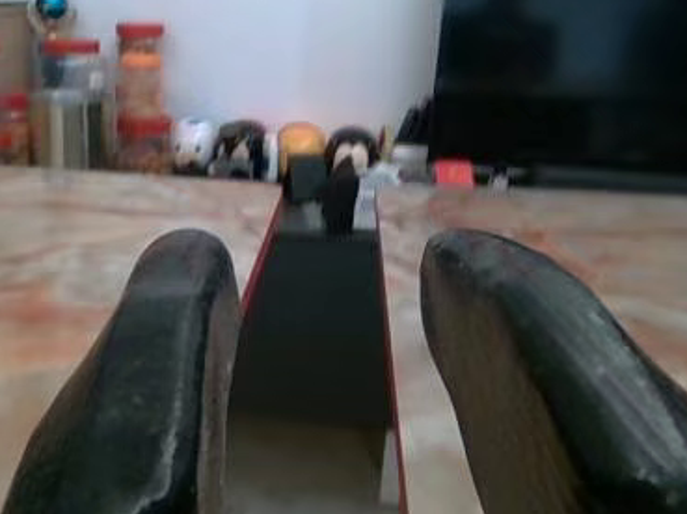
Depth to pixel 382,202, please. Measure in cm. -> Approx. 79.8 centimetres
How far from the camera would you say pixel 114,403 is, in cm? -> Approx. 6.2 centimetres
What's the distance to pixel 458,380 from the camera position, in cm? -> Approx. 9.8 centimetres
For this image, is pixel 671,209 less than 200 centimetres away from the camera? (Y/N) -> Y
what depth is pixel 38,324 at
Measure in cm. -> Approx. 45.4 centimetres
Estimate how far from the lens pixel 592,259 is. Measure in cm. -> Approx. 63.4 centimetres
What is the distance between the camera and pixel 8,416, in cm? -> Approx. 35.8 centimetres
Not the pixel distance, the real one: how far is pixel 114,403 from pixel 592,259, in cm? -> Approx. 61.2 centimetres
